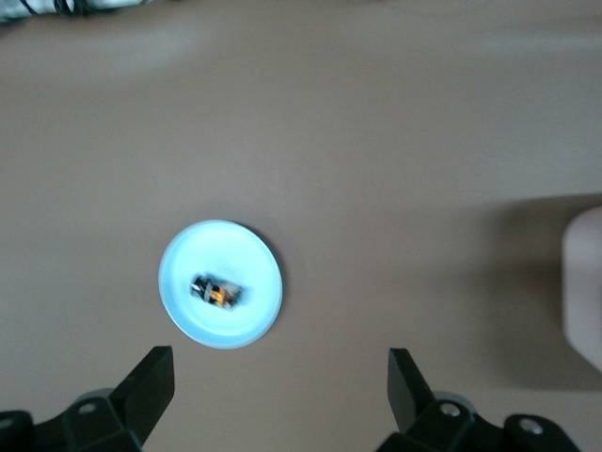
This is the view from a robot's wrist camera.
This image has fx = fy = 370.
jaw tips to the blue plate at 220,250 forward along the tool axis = 37 centimeters.
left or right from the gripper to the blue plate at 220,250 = Left.
